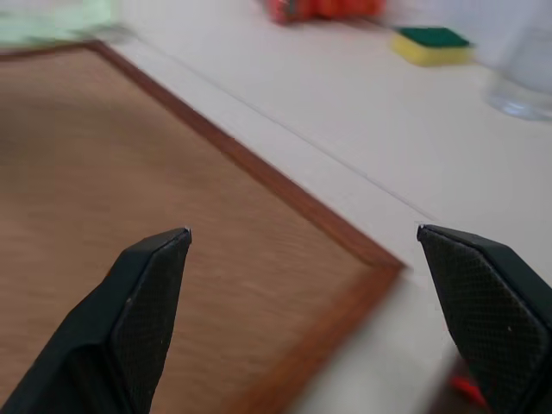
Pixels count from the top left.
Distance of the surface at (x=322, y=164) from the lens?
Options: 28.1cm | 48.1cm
28.1cm

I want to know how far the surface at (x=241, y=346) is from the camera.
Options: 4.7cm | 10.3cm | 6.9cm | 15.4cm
15.4cm

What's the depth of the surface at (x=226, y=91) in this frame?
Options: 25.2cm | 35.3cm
35.3cm

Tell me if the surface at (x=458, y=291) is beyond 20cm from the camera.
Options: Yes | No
No

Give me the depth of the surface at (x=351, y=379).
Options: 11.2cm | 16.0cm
16.0cm

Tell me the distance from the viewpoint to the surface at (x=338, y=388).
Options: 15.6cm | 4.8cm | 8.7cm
15.6cm

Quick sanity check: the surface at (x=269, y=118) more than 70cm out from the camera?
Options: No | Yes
No

